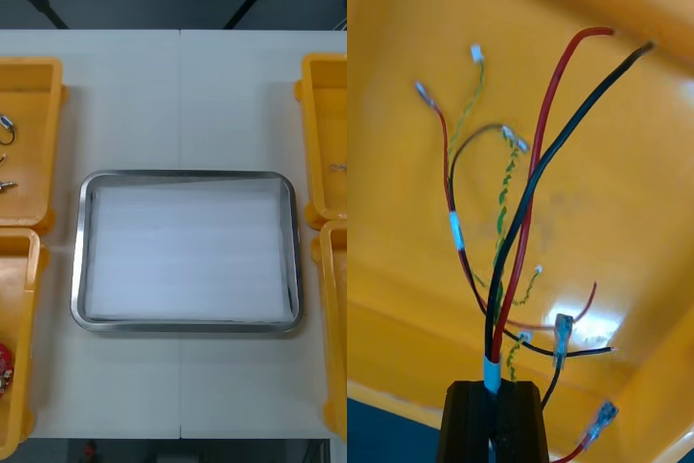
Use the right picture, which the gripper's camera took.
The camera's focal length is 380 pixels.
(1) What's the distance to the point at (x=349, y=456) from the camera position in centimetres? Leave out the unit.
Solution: 171.0
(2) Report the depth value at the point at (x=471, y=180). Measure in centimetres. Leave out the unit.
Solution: 25.3
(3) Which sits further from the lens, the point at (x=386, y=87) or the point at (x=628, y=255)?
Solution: point at (x=628, y=255)
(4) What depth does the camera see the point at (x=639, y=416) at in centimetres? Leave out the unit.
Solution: 32.0
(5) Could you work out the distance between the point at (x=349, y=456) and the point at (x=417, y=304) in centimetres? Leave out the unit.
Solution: 183.8
